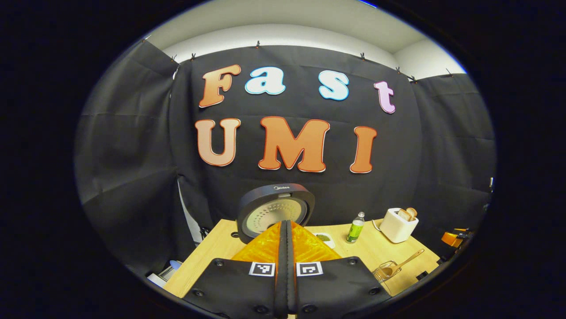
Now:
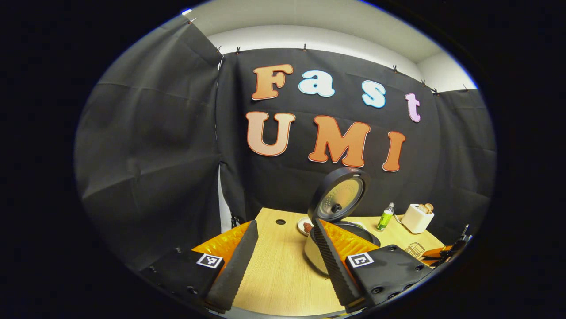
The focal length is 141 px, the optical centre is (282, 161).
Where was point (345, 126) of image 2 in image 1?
[298, 125]
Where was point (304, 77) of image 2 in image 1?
[252, 76]
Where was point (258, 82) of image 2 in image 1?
[205, 88]
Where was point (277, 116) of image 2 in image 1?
[222, 122]
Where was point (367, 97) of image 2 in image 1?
[325, 90]
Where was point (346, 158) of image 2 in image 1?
[302, 163]
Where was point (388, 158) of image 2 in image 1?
[356, 158]
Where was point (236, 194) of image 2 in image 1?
[199, 205]
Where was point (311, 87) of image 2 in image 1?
[259, 86]
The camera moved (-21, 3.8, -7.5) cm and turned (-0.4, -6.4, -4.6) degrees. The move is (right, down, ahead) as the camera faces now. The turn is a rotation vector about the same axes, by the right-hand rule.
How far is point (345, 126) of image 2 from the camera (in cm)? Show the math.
Same point in image 1: (298, 125)
Lens distortion: too large to triangulate
Depth by eye ~ 80.6 cm
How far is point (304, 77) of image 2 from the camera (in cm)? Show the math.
Same point in image 1: (252, 76)
Lens distortion: too large to triangulate
Depth by eye ~ 80.6 cm
